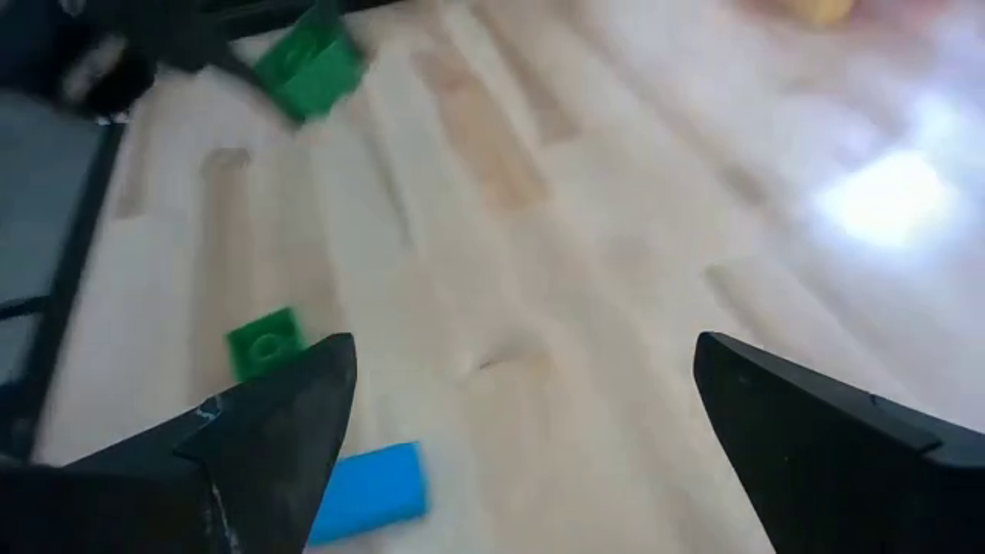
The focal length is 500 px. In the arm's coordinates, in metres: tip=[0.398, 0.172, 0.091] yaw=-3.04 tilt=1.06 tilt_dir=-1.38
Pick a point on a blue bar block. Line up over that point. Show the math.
Blue bar block: at (374, 497)
Going straight down, the gripper lands at: (561, 498)
Offset right in the picture ≈ -0.067 m
Offset up in the picture ≈ -0.002 m
Picture right, in the arm's axes = (cos(yaw), sin(yaw)) = (cos(-3.04), sin(-3.04)) = (-0.995, -0.101)
Picture up, in the arm's axes = (-sin(yaw), cos(yaw)) = (0.101, -0.995)
Move = offset right * picture right + offset up * picture up = -0.067 * (-0.995, -0.101) + (-0.002) * (0.101, -0.995) = (0.066, 0.009) m
Target = tip + move = (0.398, 0.172) + (0.066, 0.009) = (0.464, 0.181) m
Distance to move = sqrt(0.066^2 + 0.009^2) = 0.067 m
Lined up before moving (within 0.02 m)? 0.067 >= 0.02, so no
